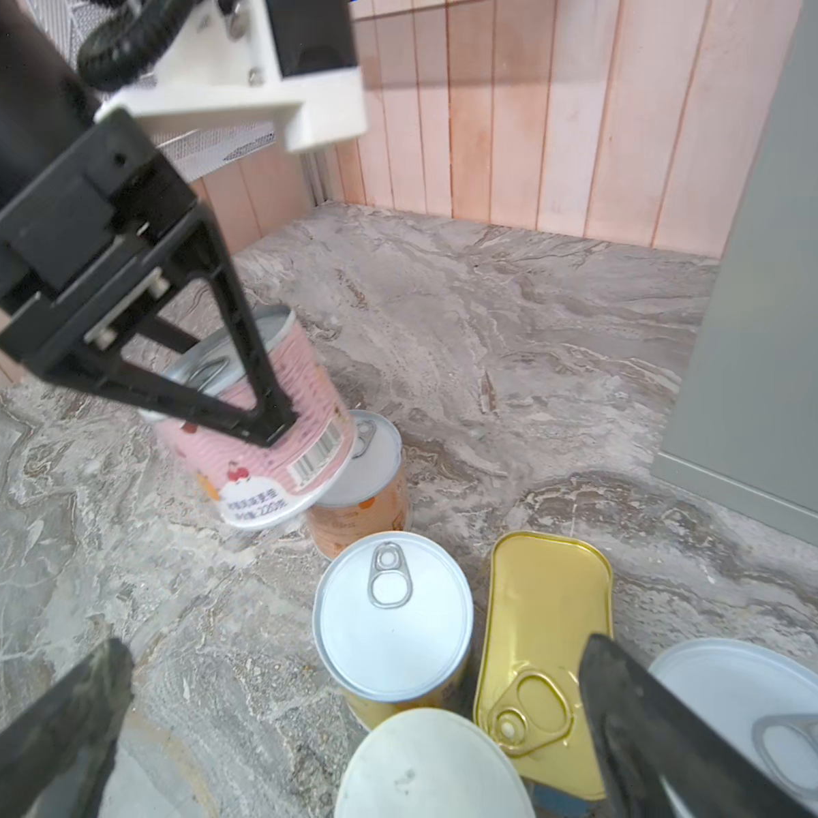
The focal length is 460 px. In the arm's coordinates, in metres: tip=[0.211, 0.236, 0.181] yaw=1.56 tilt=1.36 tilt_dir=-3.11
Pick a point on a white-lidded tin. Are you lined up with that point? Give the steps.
White-lidded tin: at (425, 765)
Where the gripper would land if lowered vertically: (406, 791)
Gap right in the picture ≈ 0.008 m
Gap up in the picture ≈ 0.006 m
Picture right, in the arm's axes = (cos(yaw), sin(yaw)) = (cos(1.56), sin(1.56)) = (0.011, 1.000)
Picture up, in the arm's axes = (-sin(yaw), cos(yaw)) = (-1.000, 0.011)
Move = gap right × picture right + gap up × picture up = 0.008 × (0.011, 1.000) + 0.006 × (-1.000, 0.011) = (-0.006, 0.008) m
New position = tip + move = (0.211, 0.236) + (-0.006, 0.008) = (0.205, 0.244) m
Length of the move = √((-0.006)² + 0.008²) = 0.010 m
Lined up (within 0.02 m)? 0.010 < 0.02, so yes
